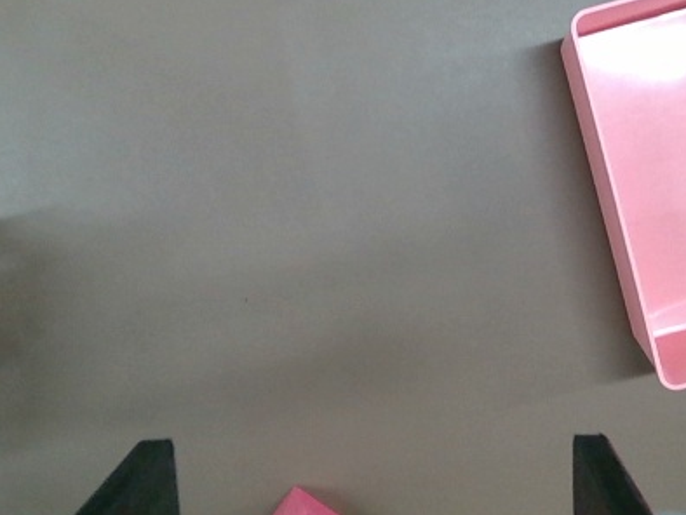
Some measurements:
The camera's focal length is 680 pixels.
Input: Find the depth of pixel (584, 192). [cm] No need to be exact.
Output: 62 centimeters
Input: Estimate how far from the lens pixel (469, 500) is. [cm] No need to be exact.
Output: 69 centimeters
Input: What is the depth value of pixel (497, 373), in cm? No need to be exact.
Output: 66 centimeters
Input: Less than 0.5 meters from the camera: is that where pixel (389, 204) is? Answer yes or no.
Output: no
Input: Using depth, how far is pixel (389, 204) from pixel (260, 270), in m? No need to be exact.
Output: 0.14 meters
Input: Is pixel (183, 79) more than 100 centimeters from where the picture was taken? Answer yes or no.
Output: no
